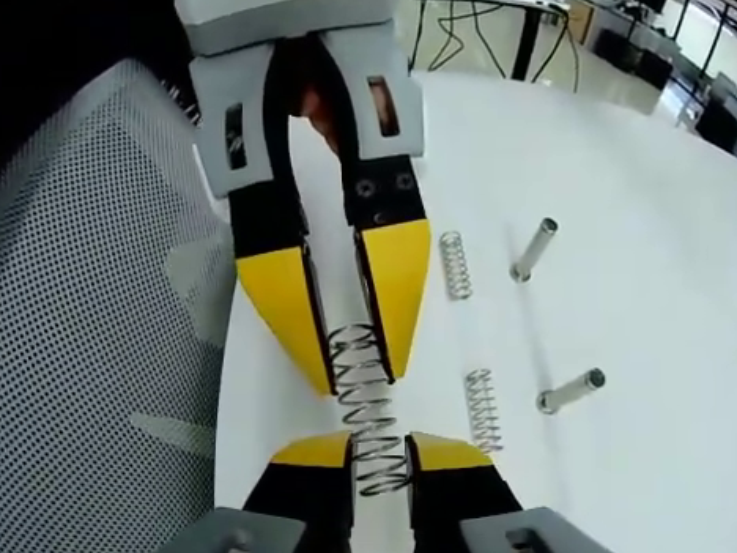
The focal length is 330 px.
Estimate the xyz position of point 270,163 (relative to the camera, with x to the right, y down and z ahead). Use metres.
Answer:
(-0.032, -0.037, 0.101)

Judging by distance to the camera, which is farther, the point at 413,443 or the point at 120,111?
the point at 120,111

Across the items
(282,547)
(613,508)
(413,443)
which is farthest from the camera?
(613,508)

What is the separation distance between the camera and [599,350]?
0.690 ft

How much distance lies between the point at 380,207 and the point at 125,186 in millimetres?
184

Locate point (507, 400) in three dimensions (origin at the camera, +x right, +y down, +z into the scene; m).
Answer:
(0.090, 0.078, 0.190)

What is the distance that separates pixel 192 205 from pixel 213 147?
0.17 metres

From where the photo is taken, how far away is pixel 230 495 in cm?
15.2

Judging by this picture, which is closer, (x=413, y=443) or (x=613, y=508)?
(x=413, y=443)

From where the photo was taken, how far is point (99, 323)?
0.15 metres

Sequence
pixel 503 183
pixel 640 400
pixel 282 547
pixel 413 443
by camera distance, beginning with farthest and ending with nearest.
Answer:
pixel 503 183 → pixel 640 400 → pixel 413 443 → pixel 282 547

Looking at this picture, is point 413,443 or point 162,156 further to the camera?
point 162,156

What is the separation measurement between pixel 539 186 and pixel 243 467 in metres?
0.37

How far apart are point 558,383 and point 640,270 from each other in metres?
0.18

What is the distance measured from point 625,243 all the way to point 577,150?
0.16 m

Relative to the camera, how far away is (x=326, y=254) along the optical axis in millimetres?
258

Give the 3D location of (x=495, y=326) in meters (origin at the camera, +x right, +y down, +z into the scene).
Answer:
(0.090, 0.034, 0.223)

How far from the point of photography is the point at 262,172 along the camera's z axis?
0.331ft

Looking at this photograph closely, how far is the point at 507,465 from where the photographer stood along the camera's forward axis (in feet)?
0.54

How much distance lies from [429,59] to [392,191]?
1.33 m

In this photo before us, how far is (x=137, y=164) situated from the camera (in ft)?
0.60

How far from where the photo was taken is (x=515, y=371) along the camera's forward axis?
7.97 inches

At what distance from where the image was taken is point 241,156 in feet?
0.33
